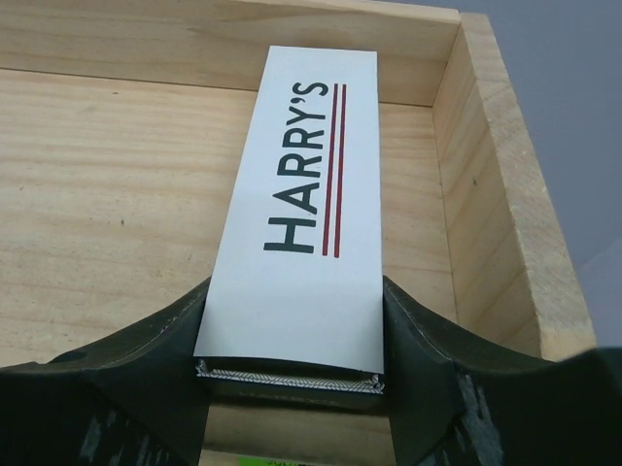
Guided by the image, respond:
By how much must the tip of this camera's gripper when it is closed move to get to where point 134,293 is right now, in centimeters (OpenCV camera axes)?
(-6.6, 0.4, 0.3)

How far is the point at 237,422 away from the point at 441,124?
0.170 metres

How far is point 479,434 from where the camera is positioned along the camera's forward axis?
57 mm

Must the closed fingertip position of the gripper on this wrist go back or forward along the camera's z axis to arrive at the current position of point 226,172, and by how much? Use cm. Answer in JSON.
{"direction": "forward", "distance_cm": 4.3}

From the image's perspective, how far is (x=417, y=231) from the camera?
0.176m

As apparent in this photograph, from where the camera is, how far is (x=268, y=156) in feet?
0.493

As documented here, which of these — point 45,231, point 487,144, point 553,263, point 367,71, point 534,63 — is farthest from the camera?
point 534,63

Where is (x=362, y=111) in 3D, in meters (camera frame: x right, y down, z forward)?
(0.022, -0.055, 0.169)

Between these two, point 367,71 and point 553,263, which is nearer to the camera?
point 553,263

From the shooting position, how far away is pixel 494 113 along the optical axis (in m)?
0.147

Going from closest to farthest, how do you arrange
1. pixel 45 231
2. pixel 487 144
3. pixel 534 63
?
pixel 487 144 < pixel 45 231 < pixel 534 63

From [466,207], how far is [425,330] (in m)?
0.082

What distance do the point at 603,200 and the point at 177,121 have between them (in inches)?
18.98

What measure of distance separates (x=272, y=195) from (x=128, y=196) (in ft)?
0.278

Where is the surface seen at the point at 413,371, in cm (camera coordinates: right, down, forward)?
(2.2, 3.1, 8.6)

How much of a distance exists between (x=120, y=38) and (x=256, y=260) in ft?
0.563

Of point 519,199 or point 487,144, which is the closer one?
point 519,199

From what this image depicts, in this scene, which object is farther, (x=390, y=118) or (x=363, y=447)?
(x=390, y=118)

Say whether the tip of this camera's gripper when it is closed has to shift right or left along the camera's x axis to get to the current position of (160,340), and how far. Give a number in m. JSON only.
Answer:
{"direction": "left", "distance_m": 0.028}

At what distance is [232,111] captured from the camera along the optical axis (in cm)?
21.8

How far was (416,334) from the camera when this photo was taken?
8.7cm

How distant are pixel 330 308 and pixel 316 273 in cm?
1.3

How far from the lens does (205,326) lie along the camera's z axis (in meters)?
0.111

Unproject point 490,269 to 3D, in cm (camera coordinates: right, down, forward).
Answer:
(6.0, 1.2, 12.8)

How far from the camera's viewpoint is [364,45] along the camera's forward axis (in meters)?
0.201

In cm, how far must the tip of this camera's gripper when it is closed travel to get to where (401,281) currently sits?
4.5

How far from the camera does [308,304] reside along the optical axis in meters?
0.113
